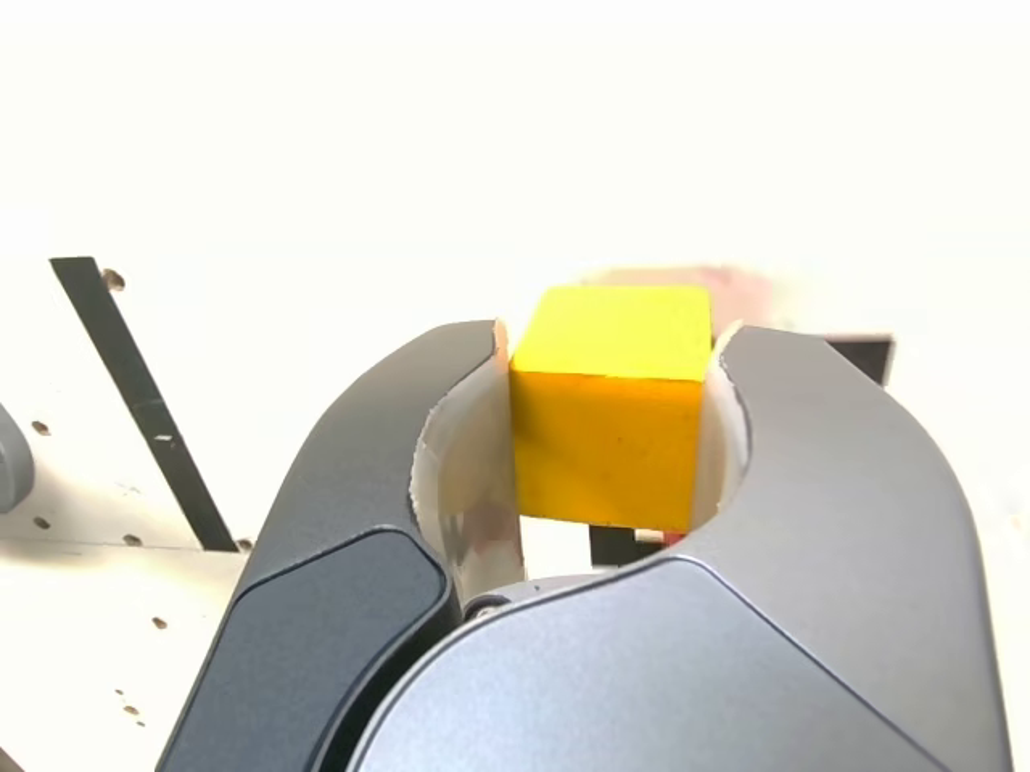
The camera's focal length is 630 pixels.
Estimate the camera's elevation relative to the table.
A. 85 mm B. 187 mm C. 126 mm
B.
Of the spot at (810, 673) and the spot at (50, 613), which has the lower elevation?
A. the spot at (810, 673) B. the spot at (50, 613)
B.
